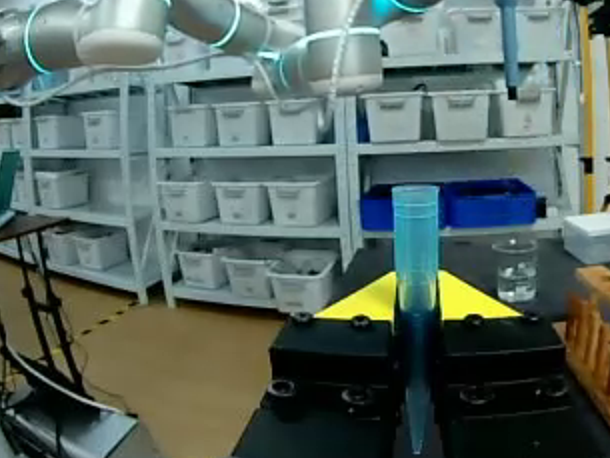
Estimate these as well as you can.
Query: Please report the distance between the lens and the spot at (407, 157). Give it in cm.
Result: 248.0 centimeters.
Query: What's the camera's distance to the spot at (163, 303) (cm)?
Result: 263.0 centimeters.
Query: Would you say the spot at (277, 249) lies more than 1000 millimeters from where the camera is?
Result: Yes.
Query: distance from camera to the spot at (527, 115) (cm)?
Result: 169.6 centimeters.
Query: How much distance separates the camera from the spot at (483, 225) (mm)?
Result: 1867 millimeters.
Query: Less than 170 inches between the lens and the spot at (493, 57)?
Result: Yes.
